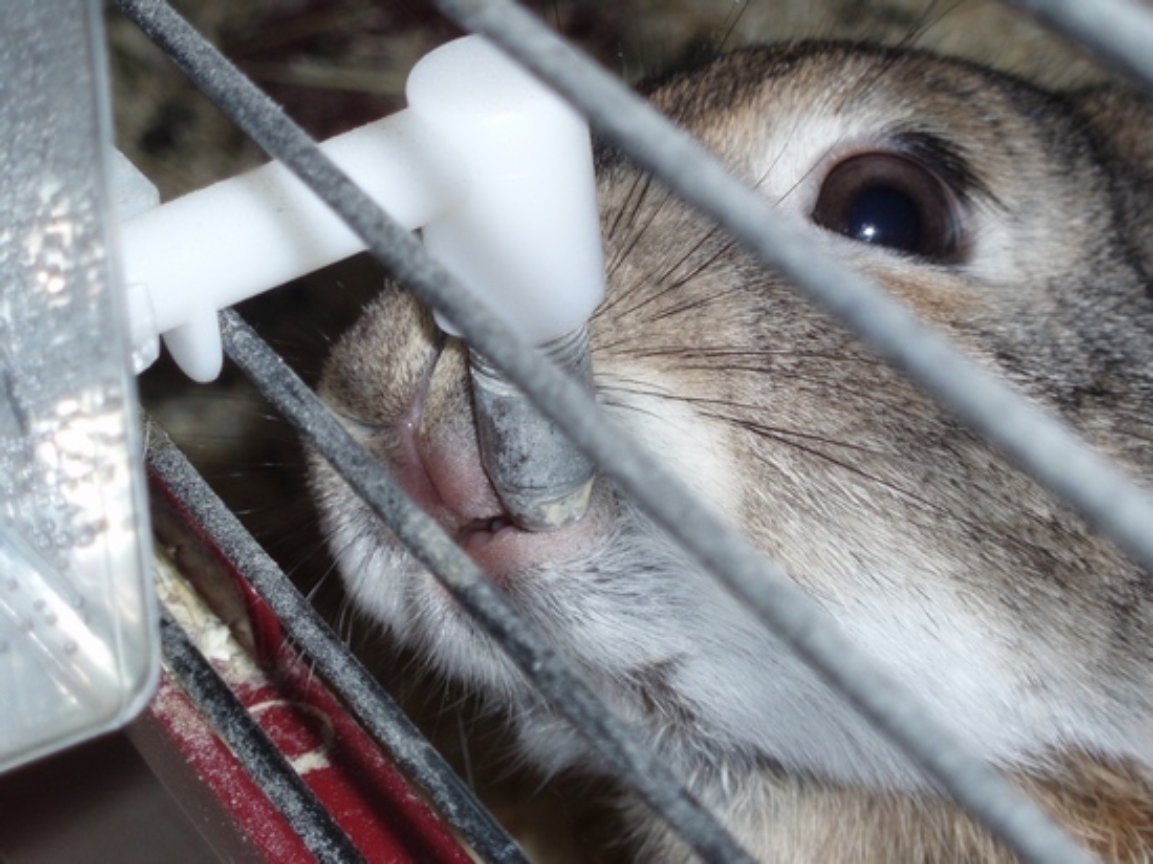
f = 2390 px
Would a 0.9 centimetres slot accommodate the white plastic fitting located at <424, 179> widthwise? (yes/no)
no
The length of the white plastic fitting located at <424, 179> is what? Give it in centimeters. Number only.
4.6
